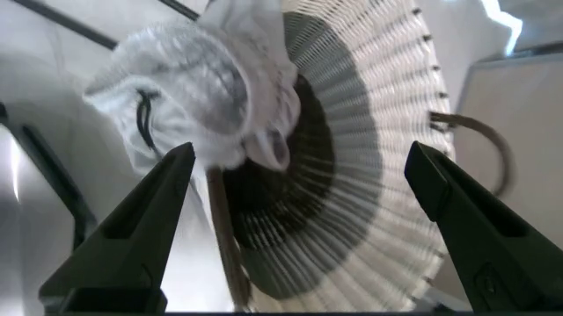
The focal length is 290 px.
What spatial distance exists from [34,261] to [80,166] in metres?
0.201

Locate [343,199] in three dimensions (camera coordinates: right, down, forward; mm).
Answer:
(130, 83, 571)

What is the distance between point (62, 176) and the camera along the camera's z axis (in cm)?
56.9

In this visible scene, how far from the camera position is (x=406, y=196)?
1.410ft

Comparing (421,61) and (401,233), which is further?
(401,233)

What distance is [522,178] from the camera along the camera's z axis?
2.526 feet

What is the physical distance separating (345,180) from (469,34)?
78.5cm

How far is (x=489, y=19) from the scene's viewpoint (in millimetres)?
978

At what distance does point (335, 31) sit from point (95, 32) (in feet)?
1.562

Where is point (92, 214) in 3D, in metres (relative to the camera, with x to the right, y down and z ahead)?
(-0.387, 0.119, 0.593)

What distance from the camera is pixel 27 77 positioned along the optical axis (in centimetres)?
53.3

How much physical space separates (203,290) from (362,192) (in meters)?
0.442

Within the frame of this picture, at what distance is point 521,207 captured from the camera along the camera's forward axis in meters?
0.754

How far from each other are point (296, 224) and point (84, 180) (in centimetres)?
45.1

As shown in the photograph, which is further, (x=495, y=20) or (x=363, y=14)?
(x=495, y=20)

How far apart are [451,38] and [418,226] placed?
0.800 metres

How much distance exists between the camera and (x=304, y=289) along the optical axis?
50.2 cm

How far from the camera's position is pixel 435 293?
0.875 meters

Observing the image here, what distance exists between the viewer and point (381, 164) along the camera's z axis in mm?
473

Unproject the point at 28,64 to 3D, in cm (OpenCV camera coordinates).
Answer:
(-46.9, -17.6, 53.2)

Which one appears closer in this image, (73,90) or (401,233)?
(401,233)

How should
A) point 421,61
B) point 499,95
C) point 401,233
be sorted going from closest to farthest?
point 421,61
point 401,233
point 499,95

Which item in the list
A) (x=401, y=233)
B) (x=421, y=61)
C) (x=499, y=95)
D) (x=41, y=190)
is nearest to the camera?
(x=421, y=61)
